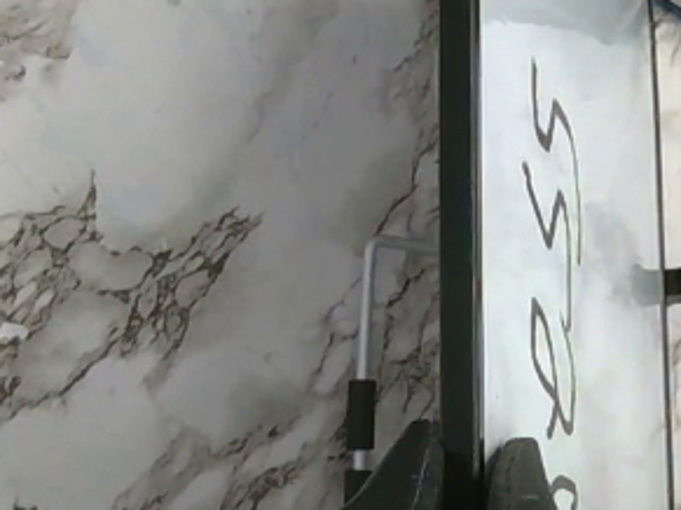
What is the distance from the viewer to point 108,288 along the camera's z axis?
12.39 inches

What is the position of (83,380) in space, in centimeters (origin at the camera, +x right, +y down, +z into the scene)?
(-8.0, 4.0, 30.5)

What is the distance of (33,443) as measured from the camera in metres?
0.294

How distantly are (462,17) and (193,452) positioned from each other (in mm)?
211

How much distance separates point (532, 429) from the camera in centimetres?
15.1

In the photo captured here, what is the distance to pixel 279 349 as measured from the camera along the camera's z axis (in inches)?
13.26

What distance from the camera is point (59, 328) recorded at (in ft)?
1.003

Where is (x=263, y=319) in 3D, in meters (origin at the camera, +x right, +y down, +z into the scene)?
(-0.027, 0.023, 0.337)

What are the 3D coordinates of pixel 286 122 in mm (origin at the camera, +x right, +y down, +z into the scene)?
(-19, -49, 357)

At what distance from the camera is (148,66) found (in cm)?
33.8

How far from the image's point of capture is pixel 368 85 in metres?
0.377

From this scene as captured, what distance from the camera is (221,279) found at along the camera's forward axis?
33.3cm

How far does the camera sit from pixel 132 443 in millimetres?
307
